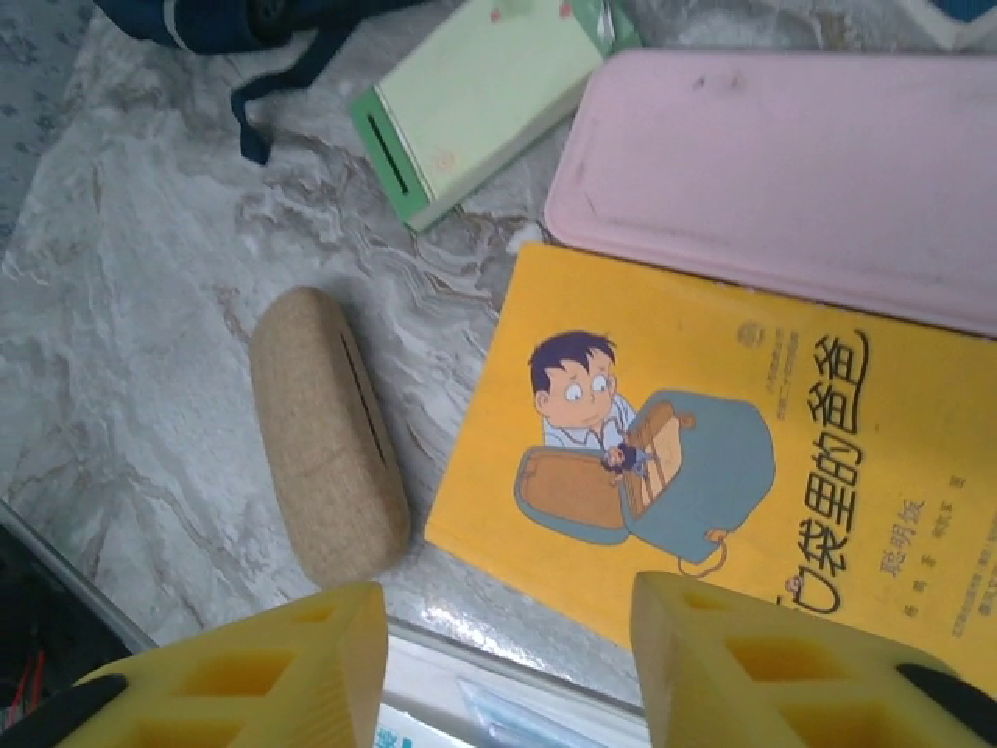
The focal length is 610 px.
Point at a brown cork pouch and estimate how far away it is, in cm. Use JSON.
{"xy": [329, 438], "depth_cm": 28.7}
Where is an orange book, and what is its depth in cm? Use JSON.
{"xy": [701, 469], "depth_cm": 22.7}
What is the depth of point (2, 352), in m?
0.528
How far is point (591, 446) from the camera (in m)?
0.248
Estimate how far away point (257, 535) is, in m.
0.347
